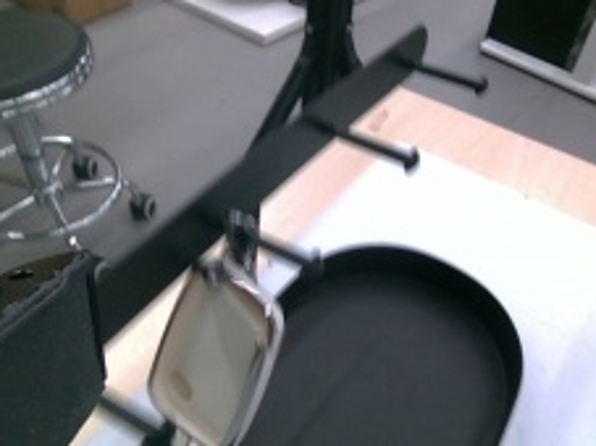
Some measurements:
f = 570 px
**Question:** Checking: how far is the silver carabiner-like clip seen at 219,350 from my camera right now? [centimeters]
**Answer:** 18.7

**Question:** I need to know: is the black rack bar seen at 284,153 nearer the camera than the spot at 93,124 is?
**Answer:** yep

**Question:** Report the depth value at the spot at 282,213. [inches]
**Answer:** 18.0

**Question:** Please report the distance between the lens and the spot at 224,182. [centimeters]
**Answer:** 18.6

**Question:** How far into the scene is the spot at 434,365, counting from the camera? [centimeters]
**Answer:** 35.6

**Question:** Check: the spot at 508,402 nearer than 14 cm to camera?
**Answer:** nope

